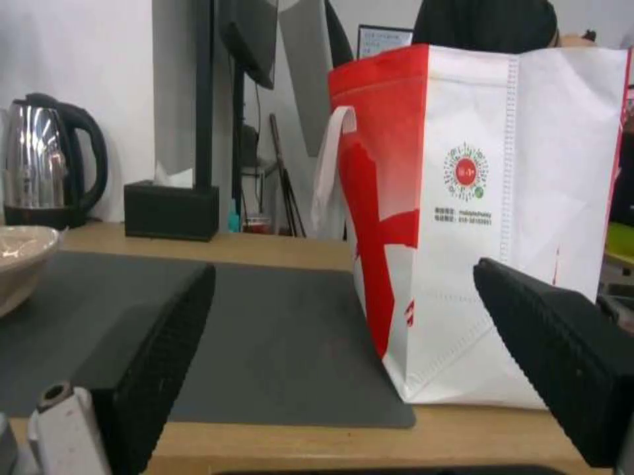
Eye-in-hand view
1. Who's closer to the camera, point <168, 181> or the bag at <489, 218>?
bag at <489, 218>
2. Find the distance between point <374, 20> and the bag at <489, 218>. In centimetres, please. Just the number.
274.8
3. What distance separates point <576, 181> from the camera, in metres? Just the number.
0.318
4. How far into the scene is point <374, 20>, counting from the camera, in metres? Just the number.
2.689
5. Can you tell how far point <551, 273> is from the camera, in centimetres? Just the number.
32.5
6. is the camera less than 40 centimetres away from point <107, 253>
no
